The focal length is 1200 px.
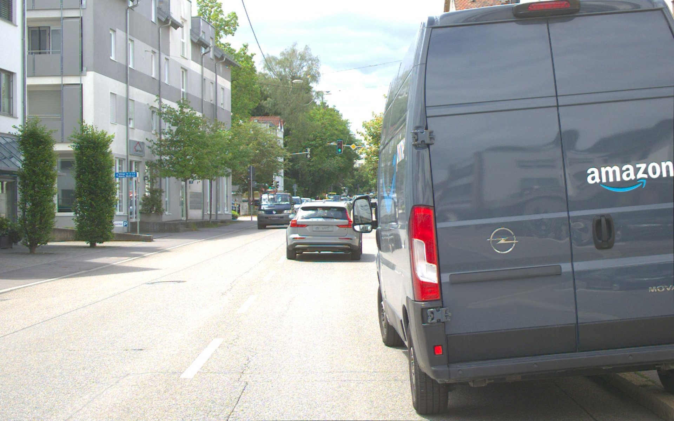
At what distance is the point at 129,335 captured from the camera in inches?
559

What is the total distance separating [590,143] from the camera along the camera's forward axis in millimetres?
7438

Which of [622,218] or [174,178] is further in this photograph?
[174,178]

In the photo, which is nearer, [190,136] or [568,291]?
[568,291]

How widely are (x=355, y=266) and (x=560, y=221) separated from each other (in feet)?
66.9

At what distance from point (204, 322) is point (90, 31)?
126ft

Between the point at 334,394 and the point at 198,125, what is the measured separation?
5139cm

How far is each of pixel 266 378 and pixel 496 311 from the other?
11.5 feet

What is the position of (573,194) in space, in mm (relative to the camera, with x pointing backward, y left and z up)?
(-7455, -1479, 69)

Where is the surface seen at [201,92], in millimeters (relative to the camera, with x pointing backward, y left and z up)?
(-70967, 7877, 6652)

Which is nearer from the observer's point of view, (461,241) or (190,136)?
(461,241)

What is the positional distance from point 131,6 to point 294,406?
49022 millimetres

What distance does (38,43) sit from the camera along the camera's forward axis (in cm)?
4339

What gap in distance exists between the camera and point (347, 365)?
36.9ft

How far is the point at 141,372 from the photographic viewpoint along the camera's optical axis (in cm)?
1092

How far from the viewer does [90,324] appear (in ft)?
50.7

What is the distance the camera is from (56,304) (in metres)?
18.8

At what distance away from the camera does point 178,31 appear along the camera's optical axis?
65.2 meters

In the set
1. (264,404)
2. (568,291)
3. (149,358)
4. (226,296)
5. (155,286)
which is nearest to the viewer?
(568,291)

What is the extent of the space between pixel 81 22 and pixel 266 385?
44133mm

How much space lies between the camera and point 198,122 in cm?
6002

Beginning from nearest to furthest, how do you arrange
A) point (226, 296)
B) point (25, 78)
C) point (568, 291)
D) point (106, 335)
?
point (568, 291) < point (106, 335) < point (226, 296) < point (25, 78)

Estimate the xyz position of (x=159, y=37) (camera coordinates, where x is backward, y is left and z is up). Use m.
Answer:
(-61.10, 8.92, 8.55)
